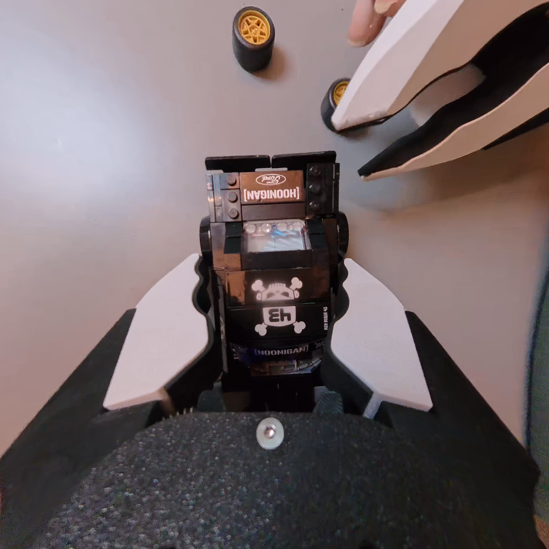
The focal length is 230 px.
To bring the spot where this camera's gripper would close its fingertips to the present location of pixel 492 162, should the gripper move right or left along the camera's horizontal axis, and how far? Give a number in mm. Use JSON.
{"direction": "right", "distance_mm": 168}

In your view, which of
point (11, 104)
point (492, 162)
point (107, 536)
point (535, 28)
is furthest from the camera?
point (492, 162)

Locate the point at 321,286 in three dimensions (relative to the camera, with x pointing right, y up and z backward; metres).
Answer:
(0.022, -0.006, -0.108)

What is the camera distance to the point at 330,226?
11.8 cm

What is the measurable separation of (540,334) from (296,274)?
0.228 metres

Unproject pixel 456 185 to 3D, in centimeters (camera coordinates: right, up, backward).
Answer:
(13.6, 6.6, -17.2)

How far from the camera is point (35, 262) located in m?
0.127

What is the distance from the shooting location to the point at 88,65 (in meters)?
0.127

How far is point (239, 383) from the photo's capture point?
0.118 m

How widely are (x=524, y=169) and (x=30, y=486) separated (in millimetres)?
307

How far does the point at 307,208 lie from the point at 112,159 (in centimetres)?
11.5

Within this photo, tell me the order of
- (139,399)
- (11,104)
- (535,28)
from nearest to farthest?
(139,399), (535,28), (11,104)

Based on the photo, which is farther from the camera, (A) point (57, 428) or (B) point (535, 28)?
(B) point (535, 28)

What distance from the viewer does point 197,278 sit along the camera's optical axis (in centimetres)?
10.3

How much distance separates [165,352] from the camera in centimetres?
7.0

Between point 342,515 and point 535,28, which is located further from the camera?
point 535,28

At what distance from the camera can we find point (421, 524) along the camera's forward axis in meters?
0.038

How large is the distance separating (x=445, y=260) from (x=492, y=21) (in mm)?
139

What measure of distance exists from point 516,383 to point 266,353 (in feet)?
0.744

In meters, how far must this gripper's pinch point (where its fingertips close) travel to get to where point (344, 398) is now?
0.091

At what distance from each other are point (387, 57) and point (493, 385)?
242 mm

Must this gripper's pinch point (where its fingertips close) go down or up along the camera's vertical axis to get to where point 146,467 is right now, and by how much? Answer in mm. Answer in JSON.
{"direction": "down", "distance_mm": 46}

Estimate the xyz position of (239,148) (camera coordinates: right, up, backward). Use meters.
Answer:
(-0.022, 0.079, -0.144)

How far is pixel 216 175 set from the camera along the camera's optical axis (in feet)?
0.372

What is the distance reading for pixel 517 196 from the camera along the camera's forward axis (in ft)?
0.598

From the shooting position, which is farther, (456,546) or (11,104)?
(11,104)

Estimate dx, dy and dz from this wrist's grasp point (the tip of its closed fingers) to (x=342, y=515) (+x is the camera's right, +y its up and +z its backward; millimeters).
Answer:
(13, -50, 105)
